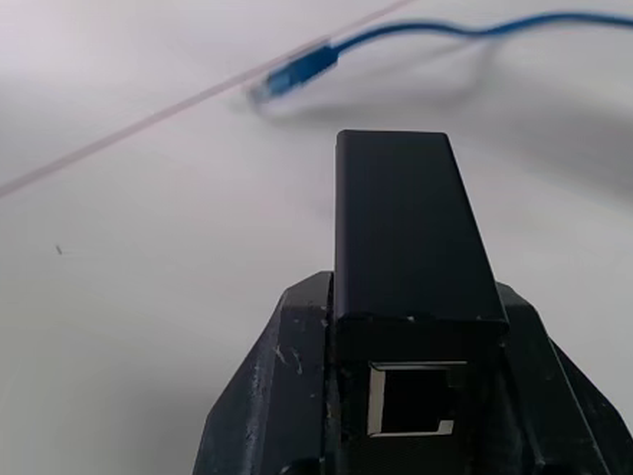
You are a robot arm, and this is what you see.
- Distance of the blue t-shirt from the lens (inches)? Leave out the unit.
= Blue t-shirt not found.
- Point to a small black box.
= (409, 255)
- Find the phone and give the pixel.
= Not found.
